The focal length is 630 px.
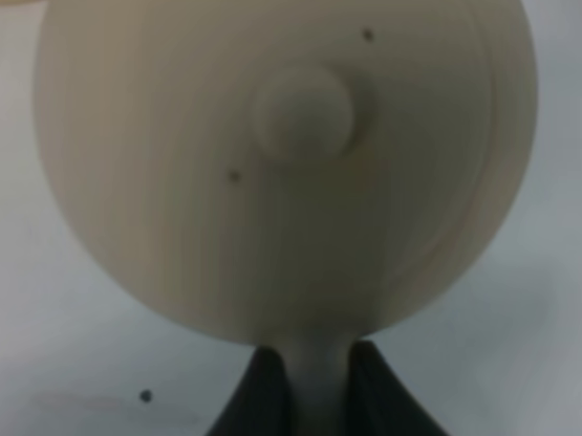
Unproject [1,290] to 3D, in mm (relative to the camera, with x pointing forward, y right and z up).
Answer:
(162, -74, -19)

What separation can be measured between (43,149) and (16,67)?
0.073ft

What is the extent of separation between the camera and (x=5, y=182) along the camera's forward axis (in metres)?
0.163

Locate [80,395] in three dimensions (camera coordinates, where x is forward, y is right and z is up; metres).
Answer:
(0.172, -0.057, -0.048)

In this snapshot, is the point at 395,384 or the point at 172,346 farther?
the point at 172,346

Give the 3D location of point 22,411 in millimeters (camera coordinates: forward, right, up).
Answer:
(165, -70, -50)

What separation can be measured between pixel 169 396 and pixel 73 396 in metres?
0.026

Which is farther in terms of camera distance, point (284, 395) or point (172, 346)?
point (172, 346)

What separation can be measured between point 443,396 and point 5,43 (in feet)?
0.542

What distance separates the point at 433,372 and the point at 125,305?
0.099 meters

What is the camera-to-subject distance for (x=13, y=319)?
0.164 metres

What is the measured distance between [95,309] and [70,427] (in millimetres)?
32

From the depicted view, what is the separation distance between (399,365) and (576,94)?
0.116m

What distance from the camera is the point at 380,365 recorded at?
0.104 metres

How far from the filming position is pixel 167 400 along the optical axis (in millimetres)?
182

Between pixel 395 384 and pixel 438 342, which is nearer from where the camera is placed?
pixel 395 384

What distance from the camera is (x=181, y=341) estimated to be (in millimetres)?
184

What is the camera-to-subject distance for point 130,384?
0.583 ft

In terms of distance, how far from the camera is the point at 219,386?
0.620 feet

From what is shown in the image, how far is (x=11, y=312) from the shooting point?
0.537 ft

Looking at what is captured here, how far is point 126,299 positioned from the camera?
0.176 m
